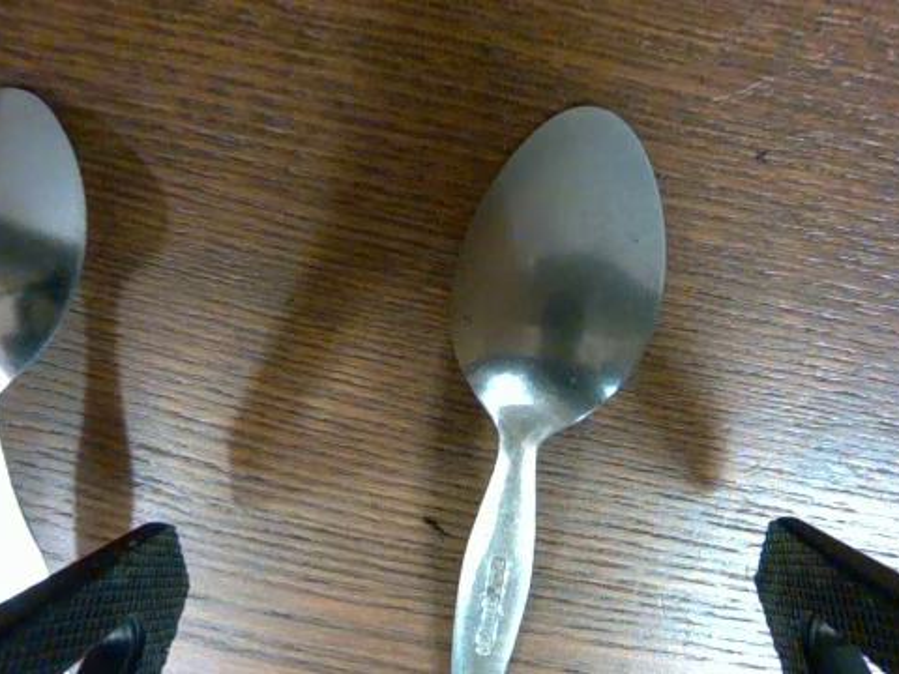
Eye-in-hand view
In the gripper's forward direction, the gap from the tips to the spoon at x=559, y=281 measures 0.6 cm.
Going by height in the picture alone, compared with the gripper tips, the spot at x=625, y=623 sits lower.
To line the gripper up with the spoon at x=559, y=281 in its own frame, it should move 1.2 cm right and 4.3 cm up.
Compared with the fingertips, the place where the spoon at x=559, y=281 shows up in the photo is higher.
